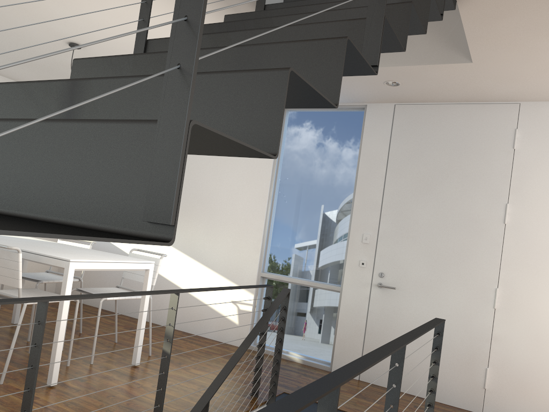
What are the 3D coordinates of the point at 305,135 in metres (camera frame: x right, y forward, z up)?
(0.27, 4.20, 0.73)

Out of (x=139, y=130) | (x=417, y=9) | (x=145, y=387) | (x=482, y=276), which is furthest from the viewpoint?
(x=482, y=276)

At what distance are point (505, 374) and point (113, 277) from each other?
375 centimetres

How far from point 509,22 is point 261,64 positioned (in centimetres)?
171

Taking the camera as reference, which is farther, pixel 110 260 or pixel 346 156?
pixel 346 156

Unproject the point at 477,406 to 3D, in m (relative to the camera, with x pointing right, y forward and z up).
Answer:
(1.41, 3.29, -1.30)

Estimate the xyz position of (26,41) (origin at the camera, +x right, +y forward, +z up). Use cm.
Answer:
(-184, 354, 131)

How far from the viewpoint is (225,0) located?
2.47 metres

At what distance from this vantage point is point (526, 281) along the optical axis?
3.23 metres

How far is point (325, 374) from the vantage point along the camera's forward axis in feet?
12.3

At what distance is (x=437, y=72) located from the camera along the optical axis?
303cm

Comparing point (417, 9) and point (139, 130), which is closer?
point (139, 130)

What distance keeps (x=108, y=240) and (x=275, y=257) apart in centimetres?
372

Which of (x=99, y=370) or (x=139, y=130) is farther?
(x=99, y=370)

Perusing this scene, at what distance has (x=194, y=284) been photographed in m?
4.52

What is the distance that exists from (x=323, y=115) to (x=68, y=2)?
84.9 inches

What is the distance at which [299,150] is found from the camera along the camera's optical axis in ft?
13.8

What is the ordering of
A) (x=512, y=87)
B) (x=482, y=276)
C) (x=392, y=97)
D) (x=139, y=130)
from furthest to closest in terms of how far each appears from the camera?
(x=392, y=97) → (x=482, y=276) → (x=512, y=87) → (x=139, y=130)

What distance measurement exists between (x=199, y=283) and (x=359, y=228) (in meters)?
1.63

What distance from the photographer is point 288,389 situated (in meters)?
3.24

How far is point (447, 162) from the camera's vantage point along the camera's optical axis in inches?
140

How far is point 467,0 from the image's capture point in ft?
7.05

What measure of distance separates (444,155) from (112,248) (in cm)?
345
